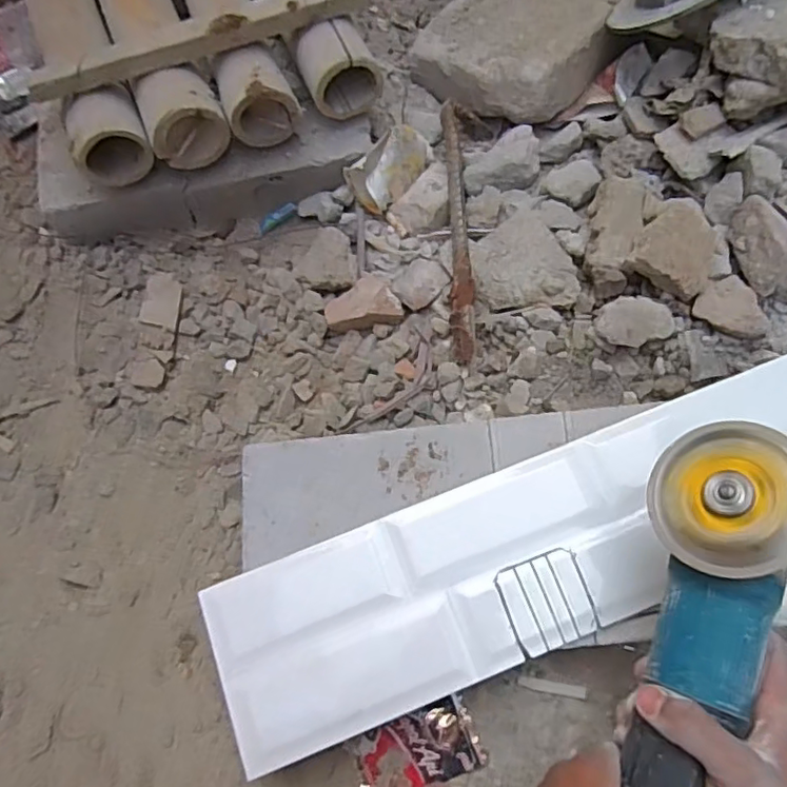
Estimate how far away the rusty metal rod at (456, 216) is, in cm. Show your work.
Edges: (453, 104), (465, 366)
Physical span ≈ 28.9 cm
Apparent span = √((465 - 453)² + (366 - 104)²) = 262 px
Focal length ≈ 620 px
Distance from the camera = focal length · physical span / apparent span = 620 · 28.9 / 262 = 68.4 cm
